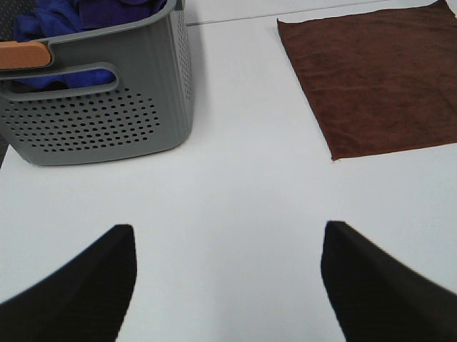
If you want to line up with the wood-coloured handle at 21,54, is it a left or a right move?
Easy: left.
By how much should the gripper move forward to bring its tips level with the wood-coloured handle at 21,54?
About 9.3 in along the axis.
